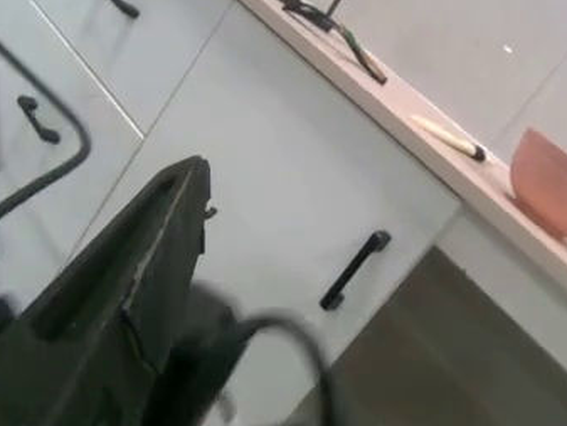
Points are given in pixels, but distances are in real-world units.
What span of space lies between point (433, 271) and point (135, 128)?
1.503ft

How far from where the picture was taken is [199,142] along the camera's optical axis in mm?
707

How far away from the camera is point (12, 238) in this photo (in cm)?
93.5

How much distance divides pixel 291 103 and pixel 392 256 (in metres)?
0.212

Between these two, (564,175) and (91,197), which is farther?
(91,197)

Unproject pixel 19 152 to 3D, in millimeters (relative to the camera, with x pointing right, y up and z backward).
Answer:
(-407, 97, -937)

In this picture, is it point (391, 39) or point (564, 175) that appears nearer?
point (564, 175)

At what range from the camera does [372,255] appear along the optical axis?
1.828 feet

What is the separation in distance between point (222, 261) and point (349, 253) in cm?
17.2

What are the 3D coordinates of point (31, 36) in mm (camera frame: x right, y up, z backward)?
(-395, 283, -938)

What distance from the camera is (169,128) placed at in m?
0.741

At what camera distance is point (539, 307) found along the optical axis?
0.457 meters

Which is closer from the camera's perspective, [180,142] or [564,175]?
[564,175]

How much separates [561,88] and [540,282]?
664 mm

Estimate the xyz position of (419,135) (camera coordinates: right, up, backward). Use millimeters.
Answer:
(132, 76, -519)

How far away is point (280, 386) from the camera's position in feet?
2.030

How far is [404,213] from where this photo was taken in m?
0.538

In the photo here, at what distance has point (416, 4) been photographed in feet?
3.788

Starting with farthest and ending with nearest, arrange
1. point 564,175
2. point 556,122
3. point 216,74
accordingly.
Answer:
1. point 556,122
2. point 216,74
3. point 564,175

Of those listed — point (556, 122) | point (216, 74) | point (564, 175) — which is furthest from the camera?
point (556, 122)

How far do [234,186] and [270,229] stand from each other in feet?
0.246

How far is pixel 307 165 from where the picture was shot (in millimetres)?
610

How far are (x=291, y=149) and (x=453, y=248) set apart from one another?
0.217 meters
